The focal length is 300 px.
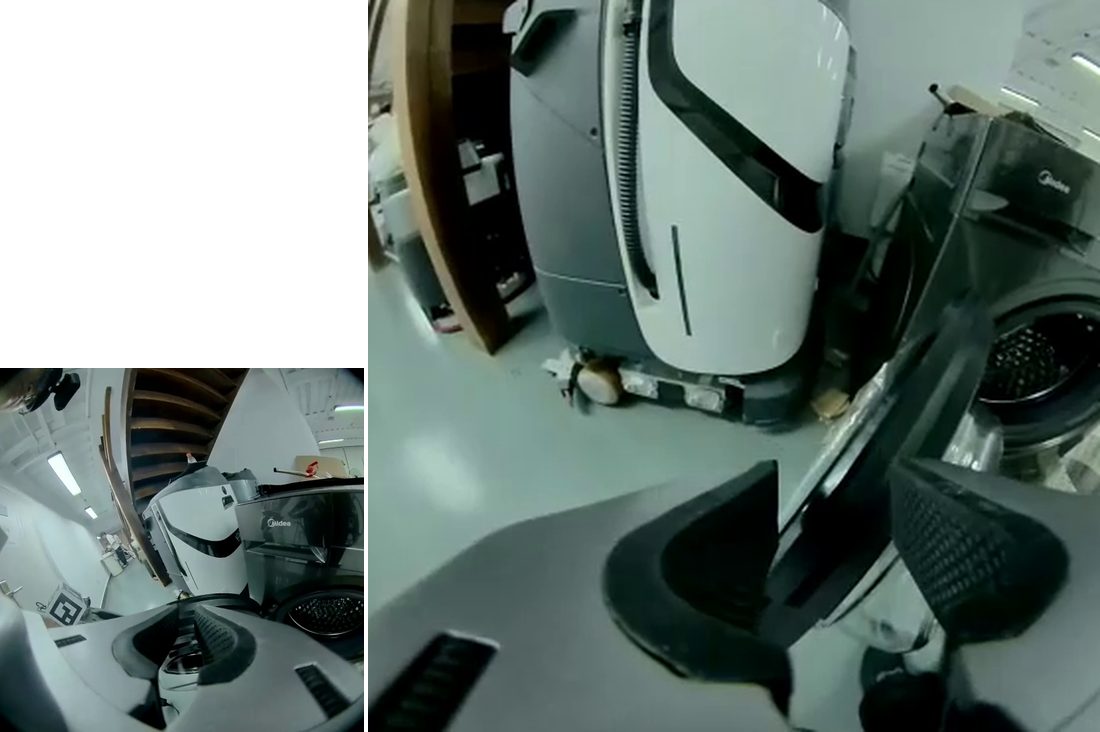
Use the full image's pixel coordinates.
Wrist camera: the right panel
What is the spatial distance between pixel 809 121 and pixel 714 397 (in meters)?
0.749

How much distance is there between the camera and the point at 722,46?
11.90 inches

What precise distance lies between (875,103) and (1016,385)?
1.661m

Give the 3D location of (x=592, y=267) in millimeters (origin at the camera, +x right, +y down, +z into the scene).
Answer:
(-314, -199, 634)

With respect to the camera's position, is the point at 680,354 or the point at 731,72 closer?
the point at 731,72

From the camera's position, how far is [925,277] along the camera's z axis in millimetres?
403

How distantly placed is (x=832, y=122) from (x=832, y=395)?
85.7cm

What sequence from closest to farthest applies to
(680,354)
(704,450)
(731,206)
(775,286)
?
(731,206), (775,286), (680,354), (704,450)

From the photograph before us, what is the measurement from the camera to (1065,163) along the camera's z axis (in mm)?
160

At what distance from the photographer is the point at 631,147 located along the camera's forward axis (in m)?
0.431

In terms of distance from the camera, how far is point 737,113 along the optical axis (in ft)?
1.214

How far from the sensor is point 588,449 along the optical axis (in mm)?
983

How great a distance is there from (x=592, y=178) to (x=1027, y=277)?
0.759 m

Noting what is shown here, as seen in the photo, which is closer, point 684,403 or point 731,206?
point 731,206

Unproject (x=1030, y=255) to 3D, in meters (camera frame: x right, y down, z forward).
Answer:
(0.402, -0.145, 0.261)

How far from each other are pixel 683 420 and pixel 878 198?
149.3 cm

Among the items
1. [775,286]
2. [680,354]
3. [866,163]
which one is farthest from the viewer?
[866,163]

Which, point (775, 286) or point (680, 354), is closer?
point (775, 286)

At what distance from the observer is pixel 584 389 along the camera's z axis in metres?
1.002

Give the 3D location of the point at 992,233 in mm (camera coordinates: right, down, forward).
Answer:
(341, -175, 275)

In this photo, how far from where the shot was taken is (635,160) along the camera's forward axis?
1.468 feet

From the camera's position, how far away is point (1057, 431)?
45.6 centimetres

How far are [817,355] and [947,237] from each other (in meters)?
0.766
